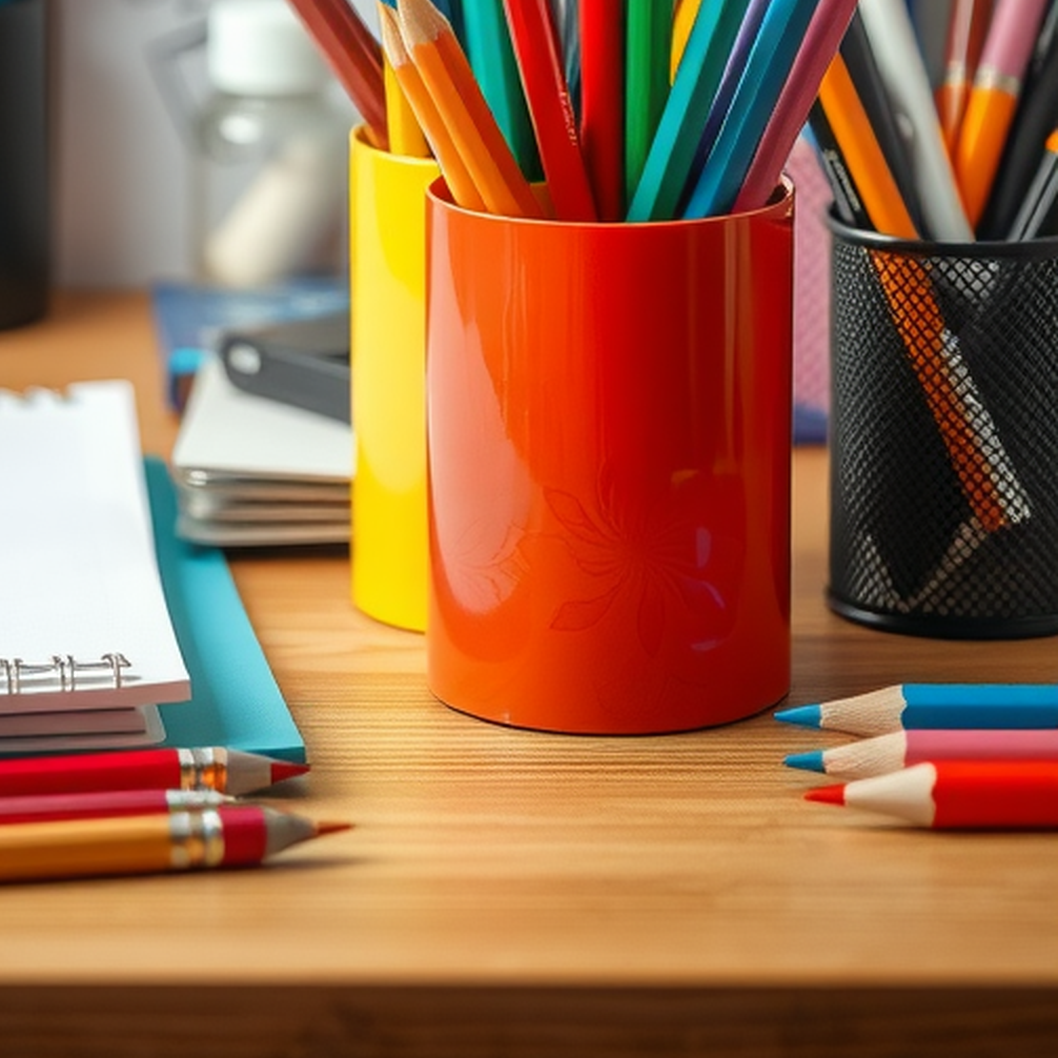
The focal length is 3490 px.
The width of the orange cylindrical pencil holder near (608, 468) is 68 mm.
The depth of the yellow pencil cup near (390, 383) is 718 mm.
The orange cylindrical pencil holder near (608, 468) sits 657 mm from the camera.
